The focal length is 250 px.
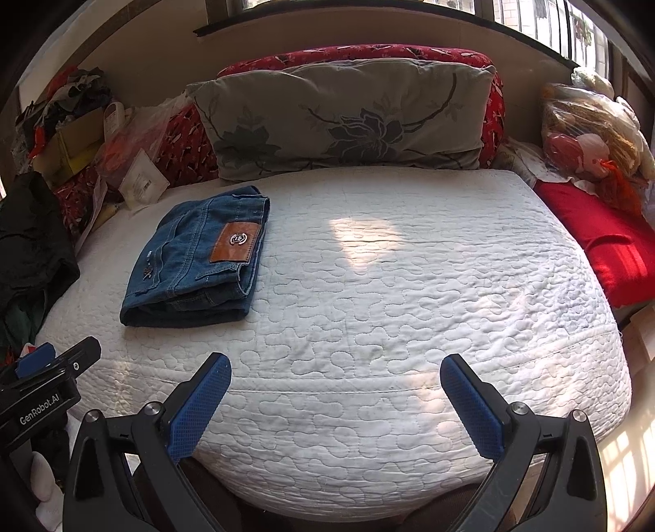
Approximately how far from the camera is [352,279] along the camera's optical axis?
304 millimetres

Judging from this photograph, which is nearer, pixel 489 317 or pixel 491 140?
pixel 489 317

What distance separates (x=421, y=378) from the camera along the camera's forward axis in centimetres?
22.5

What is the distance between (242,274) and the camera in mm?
273

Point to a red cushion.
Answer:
(606,237)

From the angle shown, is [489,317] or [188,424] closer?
[188,424]

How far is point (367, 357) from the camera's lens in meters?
0.243

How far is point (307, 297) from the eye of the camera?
0.291 m

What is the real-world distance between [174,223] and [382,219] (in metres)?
0.321

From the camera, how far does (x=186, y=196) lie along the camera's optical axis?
531 mm

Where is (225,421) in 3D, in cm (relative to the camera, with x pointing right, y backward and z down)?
(-10.9, -20.9, 14.1)

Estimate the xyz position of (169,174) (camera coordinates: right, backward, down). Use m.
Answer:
(-0.494, -0.588, -0.322)

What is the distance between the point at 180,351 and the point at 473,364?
326 millimetres

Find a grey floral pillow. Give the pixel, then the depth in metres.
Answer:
[344, 119], 0.428 metres

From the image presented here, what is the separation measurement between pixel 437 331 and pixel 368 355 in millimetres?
81

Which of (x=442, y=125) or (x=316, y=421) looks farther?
(x=442, y=125)

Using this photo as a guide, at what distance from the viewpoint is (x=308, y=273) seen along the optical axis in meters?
0.311

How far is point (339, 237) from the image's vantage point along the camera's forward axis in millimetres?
349

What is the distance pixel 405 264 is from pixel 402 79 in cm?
38.8
